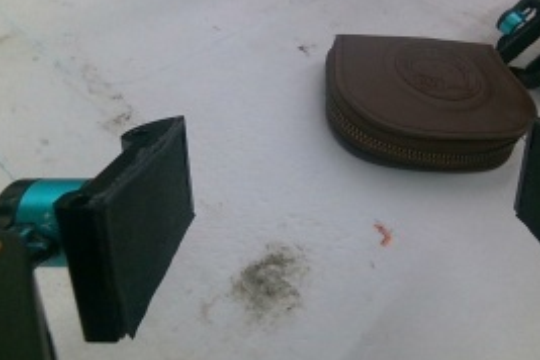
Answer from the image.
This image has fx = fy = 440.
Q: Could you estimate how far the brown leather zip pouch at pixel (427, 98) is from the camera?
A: The distance from the camera to the brown leather zip pouch at pixel (427, 98) is 21.6 centimeters.
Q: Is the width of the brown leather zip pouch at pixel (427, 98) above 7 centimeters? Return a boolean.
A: true
